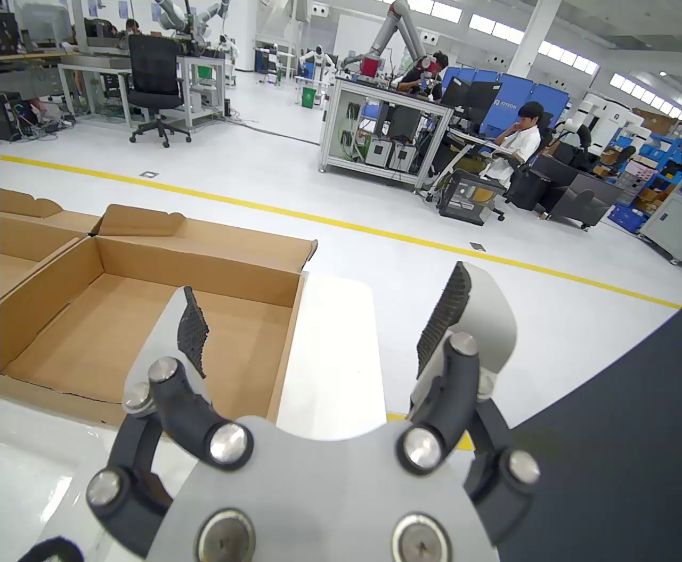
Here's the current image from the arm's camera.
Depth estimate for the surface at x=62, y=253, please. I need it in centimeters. About 33.2 cm
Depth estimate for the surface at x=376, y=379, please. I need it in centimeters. About 34.2 cm
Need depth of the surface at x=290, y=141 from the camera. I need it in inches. About 142.7 in
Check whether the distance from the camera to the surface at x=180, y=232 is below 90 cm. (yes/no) Yes
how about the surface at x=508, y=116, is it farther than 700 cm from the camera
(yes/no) No
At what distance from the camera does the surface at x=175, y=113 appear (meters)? About 3.105 m
